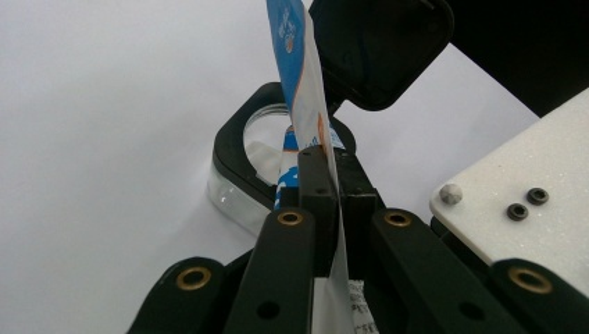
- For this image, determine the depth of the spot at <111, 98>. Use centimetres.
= 24.2
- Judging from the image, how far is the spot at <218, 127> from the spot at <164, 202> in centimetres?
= 7.8
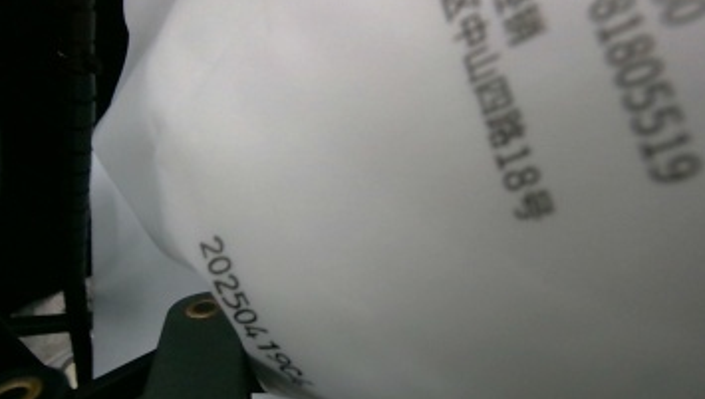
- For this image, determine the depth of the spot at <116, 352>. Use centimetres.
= 19.7
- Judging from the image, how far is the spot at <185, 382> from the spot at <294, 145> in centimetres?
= 4.1
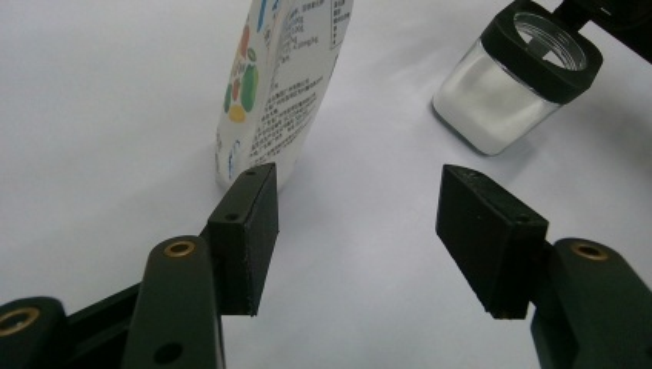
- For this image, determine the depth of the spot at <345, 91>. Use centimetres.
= 26.1
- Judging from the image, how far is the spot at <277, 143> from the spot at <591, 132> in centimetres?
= 33.6
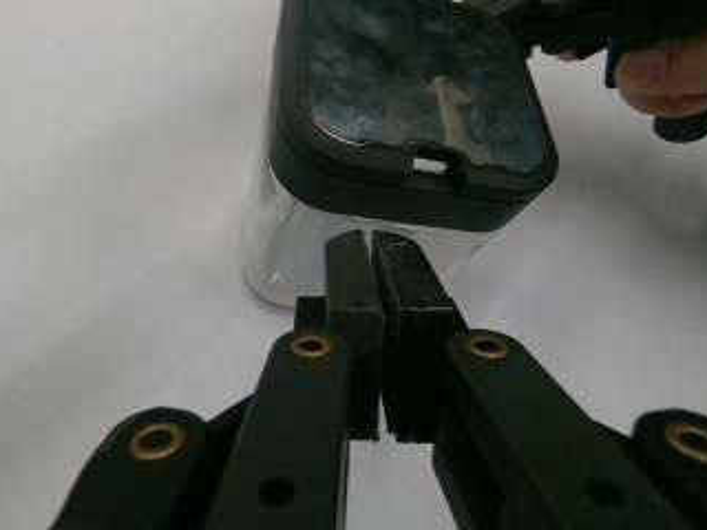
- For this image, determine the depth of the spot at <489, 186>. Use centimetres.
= 11.5
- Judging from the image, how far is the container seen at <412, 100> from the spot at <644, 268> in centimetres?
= 18.6
